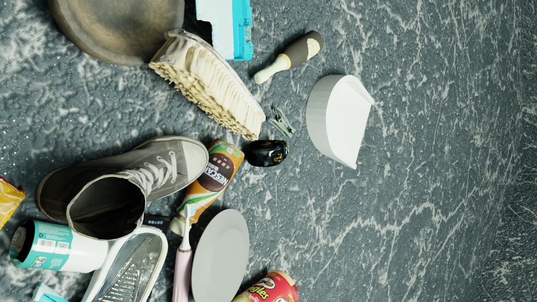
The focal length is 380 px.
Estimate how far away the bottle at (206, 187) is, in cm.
62.9
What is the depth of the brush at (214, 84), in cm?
56.1
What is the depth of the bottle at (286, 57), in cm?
73.6
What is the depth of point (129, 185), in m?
0.46
